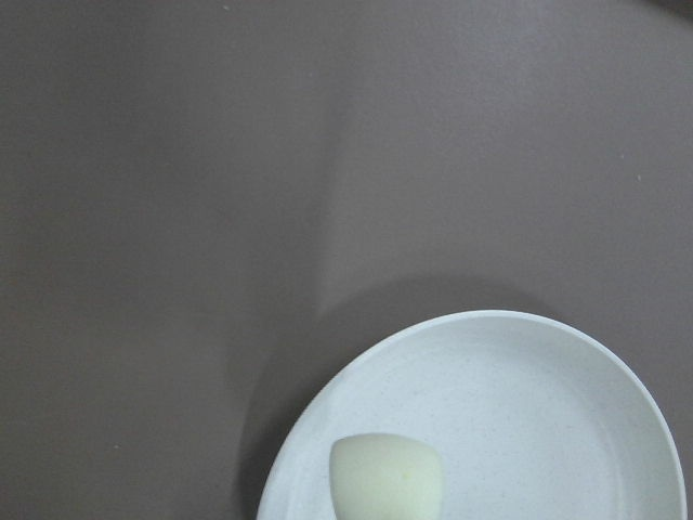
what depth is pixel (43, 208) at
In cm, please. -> 21.7 cm.
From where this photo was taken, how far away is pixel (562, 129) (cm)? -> 25.8 cm.
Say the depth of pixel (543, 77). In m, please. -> 0.256 m.
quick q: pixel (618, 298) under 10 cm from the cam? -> No.
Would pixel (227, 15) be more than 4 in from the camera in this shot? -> Yes.
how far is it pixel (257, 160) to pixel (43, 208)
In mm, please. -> 94 mm.
